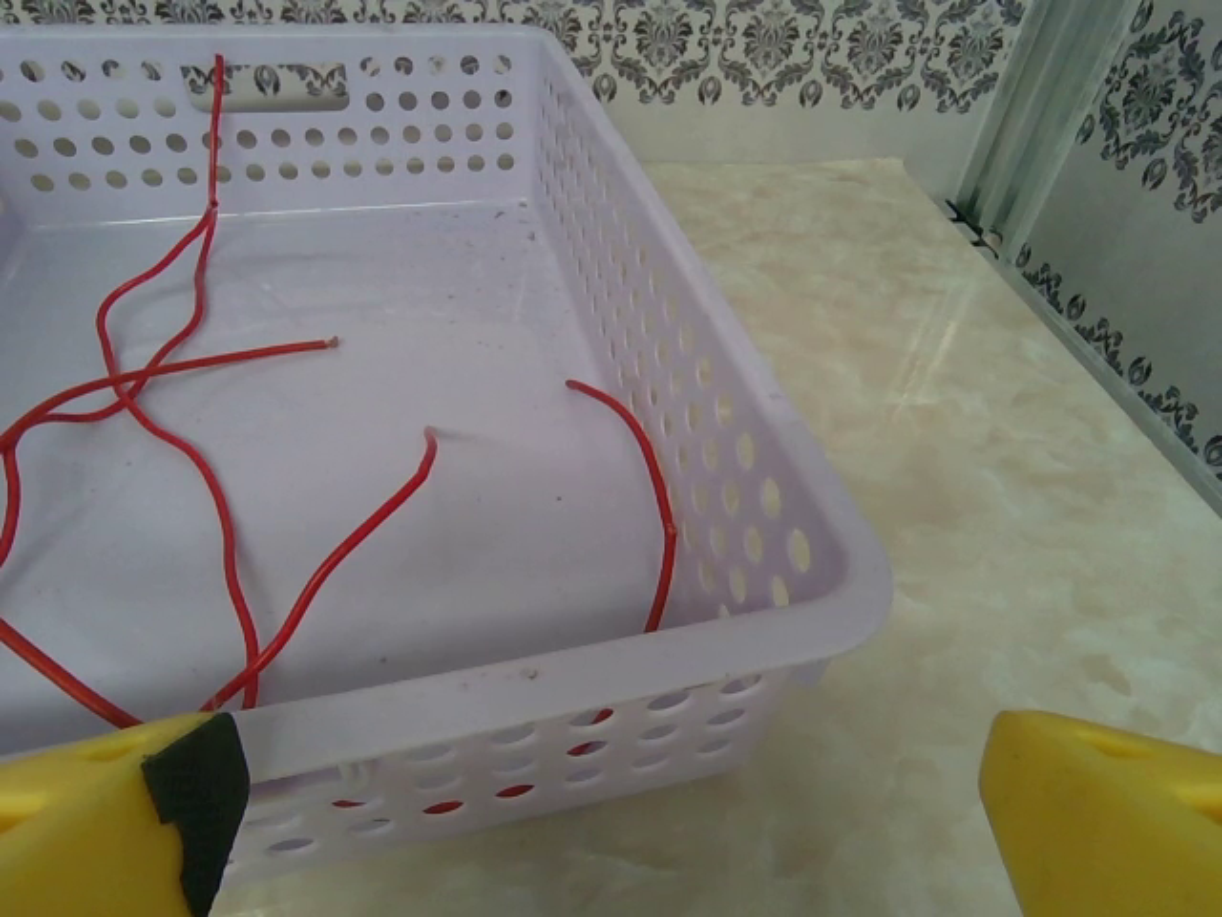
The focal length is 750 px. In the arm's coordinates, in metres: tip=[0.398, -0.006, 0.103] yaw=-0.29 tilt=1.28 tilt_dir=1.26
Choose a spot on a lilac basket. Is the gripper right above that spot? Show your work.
Lilac basket: at (764, 516)
Where the gripper would land: below the image
Offset right in the image ≈ 0.034 m
Offset up in the image ≈ 0.067 m
Image right, in the arm's axes = (cos(yaw), sin(yaw)) = (cos(-0.29), sin(-0.29)) = (0.958, -0.286)
Image up, in the arm's axes = (-sin(yaw), cos(yaw)) = (0.286, 0.958)
Move = offset right * image right + offset up * image up = 0.034 * (0.958, -0.286) + 0.067 * (0.286, 0.958) = (0.052, 0.054) m
Goal = tip + move = (0.398, -0.006) + (0.052, 0.054) = (0.450, 0.048) m
Length of the move = sqrt(0.052^2 + 0.054^2) = 0.075 m
Lined up (within 0.02 m)? 0.075 >= 0.02, so no
